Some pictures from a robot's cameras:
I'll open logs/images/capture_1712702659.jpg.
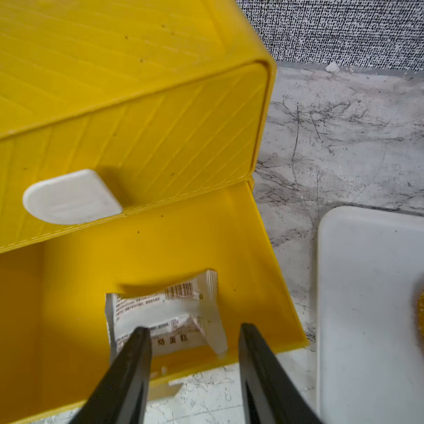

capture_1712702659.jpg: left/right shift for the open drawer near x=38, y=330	left by 0.121 metres
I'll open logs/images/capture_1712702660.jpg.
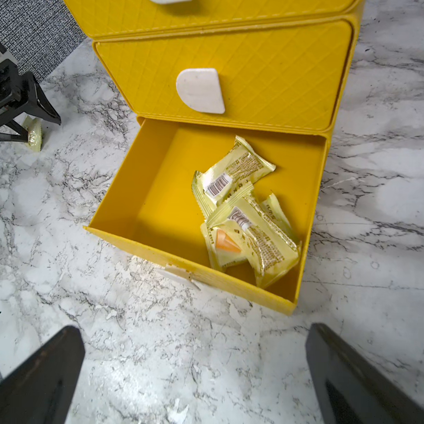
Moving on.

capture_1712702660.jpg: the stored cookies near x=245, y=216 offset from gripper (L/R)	right by 0.043 metres
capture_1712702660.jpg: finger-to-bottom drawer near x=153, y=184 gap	0.225 metres
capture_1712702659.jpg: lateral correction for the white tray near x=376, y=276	right by 0.195 metres
